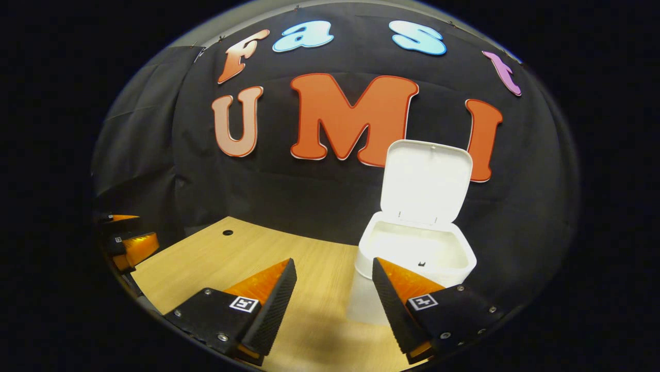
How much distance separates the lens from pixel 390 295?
86 mm

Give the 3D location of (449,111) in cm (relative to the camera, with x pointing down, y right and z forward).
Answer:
(-25.5, 33.7, 32.7)

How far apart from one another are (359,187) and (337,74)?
1.340ft

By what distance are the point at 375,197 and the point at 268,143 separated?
0.416 m

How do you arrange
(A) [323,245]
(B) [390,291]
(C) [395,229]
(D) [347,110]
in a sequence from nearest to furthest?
(B) [390,291]
(C) [395,229]
(D) [347,110]
(A) [323,245]

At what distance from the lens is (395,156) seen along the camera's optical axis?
0.316 metres

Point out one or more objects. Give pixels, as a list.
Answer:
- bin (414, 250)

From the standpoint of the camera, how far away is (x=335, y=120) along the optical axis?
43.5 cm

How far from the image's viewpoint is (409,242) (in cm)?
34.9

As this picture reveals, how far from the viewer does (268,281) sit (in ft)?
0.319

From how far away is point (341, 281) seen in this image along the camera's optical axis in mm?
422

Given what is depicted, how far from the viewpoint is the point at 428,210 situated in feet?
1.043

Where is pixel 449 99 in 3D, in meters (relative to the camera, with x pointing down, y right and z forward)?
(-0.294, 0.340, 0.311)

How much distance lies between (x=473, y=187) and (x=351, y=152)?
1.391ft

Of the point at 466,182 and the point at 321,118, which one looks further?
the point at 321,118

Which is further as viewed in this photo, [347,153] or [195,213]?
[195,213]

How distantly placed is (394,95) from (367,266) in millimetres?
461

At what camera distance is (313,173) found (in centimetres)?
53.4
